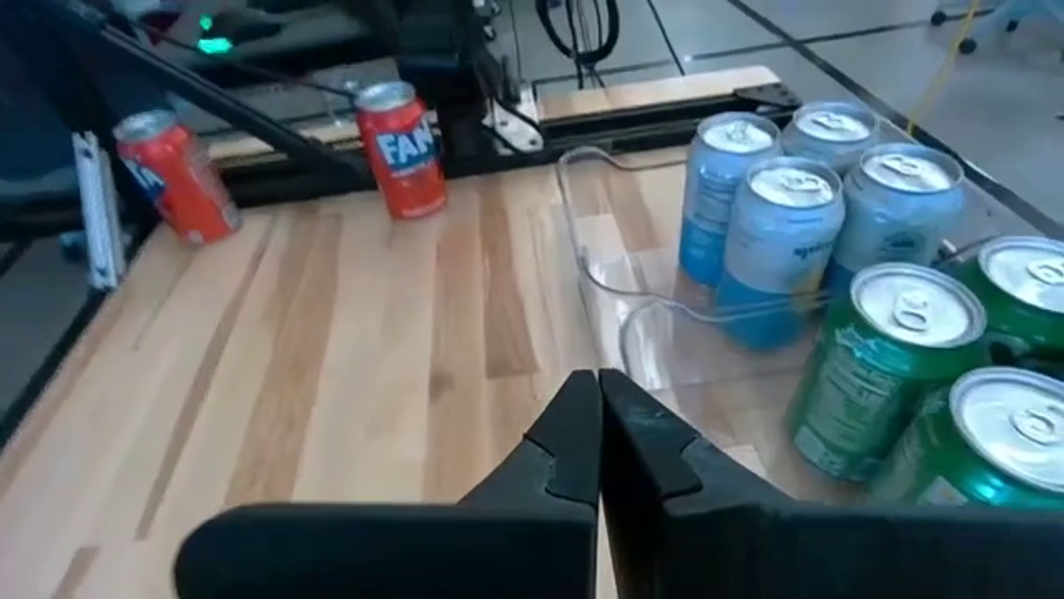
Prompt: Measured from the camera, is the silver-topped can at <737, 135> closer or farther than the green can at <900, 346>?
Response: Farther

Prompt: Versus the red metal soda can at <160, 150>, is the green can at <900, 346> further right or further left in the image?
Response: Right

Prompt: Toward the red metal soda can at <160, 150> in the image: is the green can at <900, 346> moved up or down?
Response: Up

